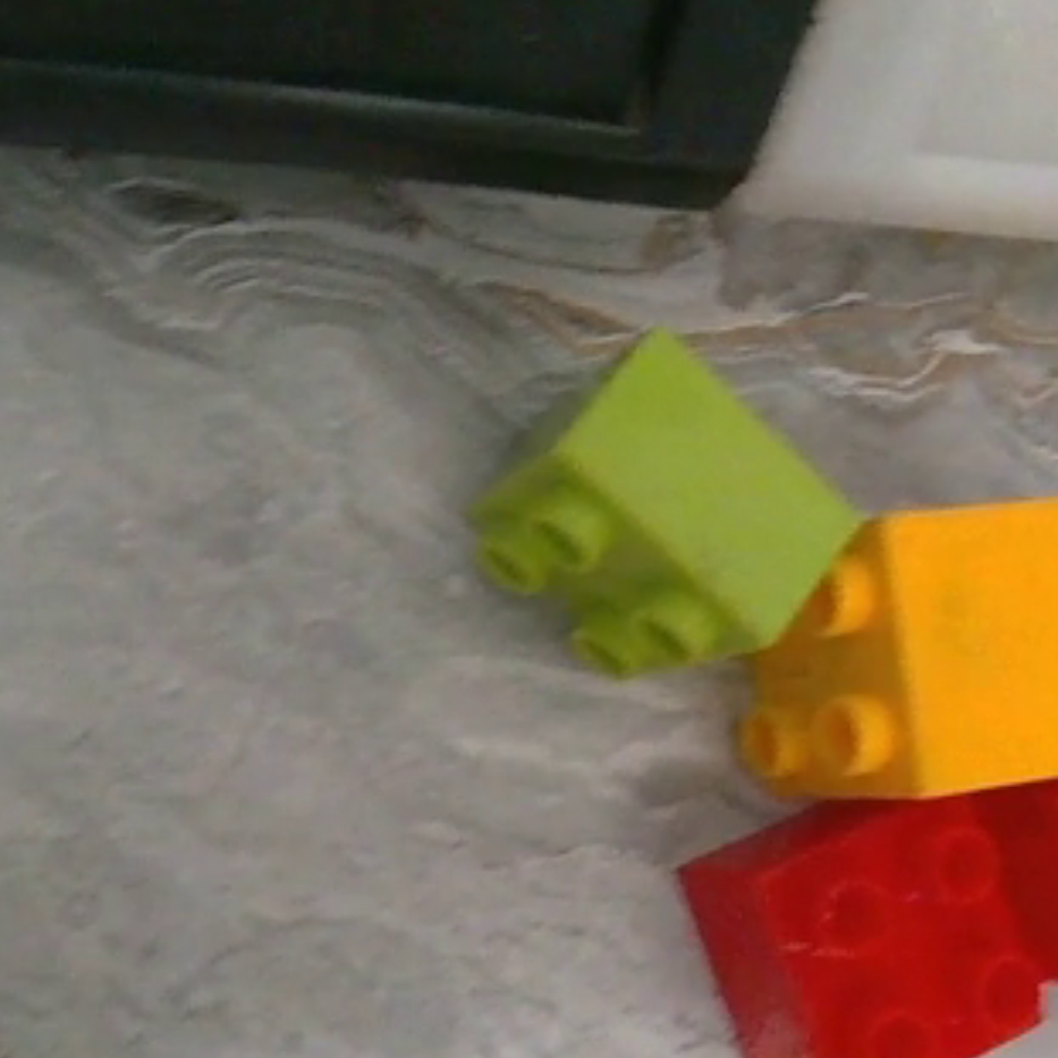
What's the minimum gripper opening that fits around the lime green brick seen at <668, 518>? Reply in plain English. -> A gripper closing on the lime green brick seen at <668, 518> needs an opening of about 3.1 centimeters.
